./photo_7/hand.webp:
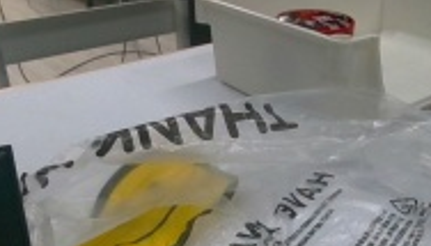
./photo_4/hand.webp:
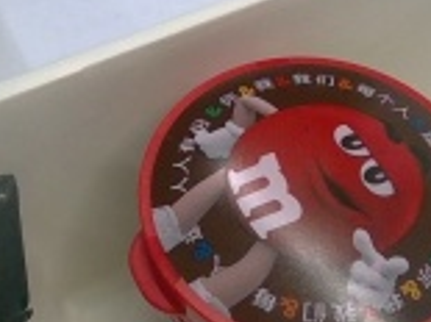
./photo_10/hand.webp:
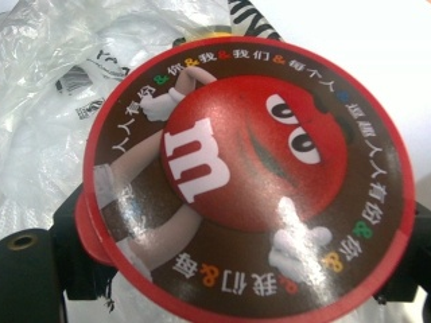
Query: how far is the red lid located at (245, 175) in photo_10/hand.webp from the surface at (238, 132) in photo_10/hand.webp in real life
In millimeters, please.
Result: Around 9 mm.
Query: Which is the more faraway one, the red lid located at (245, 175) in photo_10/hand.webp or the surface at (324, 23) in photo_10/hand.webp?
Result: The surface at (324, 23) in photo_10/hand.webp is further.
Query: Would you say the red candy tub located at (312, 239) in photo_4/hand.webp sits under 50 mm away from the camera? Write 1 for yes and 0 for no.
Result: 0
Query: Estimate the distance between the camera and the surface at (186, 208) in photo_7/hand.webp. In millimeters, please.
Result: Approximately 277 mm.
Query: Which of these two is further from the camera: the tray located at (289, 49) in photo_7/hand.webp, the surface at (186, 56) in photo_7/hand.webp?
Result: Farther: the surface at (186, 56) in photo_7/hand.webp
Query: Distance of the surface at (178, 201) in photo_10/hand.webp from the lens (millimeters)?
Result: About 50 mm.
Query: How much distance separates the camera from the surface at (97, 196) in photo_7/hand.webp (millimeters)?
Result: The surface at (97, 196) in photo_7/hand.webp sits about 269 mm away.
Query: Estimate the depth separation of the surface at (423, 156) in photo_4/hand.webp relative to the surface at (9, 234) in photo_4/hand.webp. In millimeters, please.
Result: Just about 26 mm.
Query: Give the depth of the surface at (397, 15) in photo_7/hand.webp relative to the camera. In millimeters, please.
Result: 624 mm from the camera.
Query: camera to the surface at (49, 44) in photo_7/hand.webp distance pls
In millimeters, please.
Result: The camera is 1432 mm from the surface at (49, 44) in photo_7/hand.webp.
